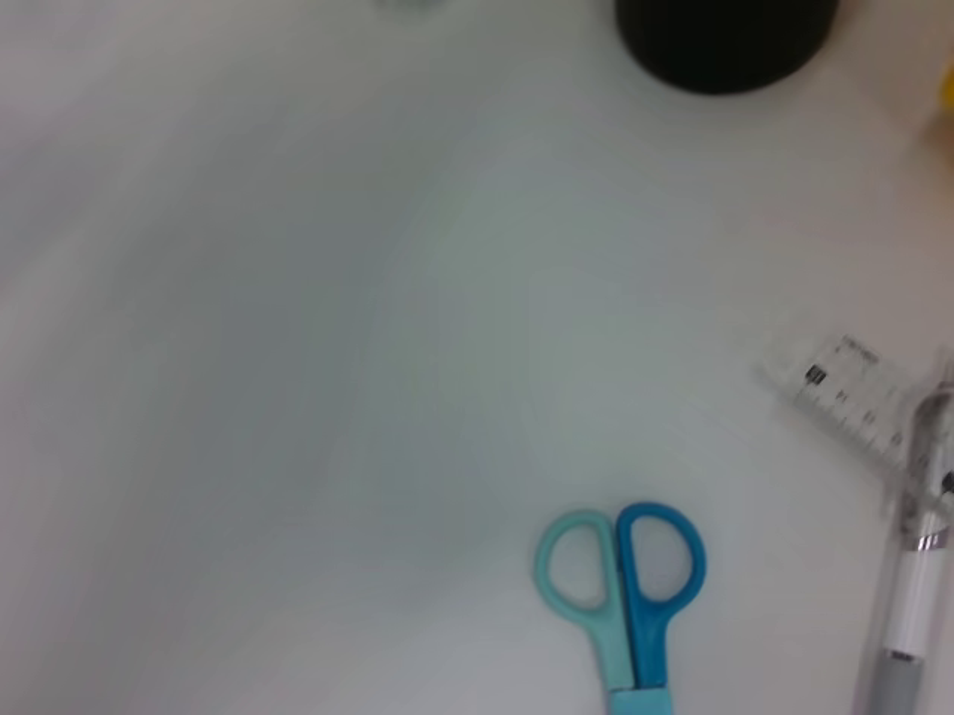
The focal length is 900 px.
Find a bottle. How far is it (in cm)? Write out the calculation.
Location: (704, 45)
Endpoints: (626, 46), (819, 46)
Size in pixels = 819 - 626 = 193 px
Physical size ≈ 6.5 cm
Distance = focal length * physical size / size in pixels = 900 * 6.5 / 193 = 30.3 cm
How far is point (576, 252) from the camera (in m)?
0.318
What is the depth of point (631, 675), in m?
0.275
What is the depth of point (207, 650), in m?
0.300
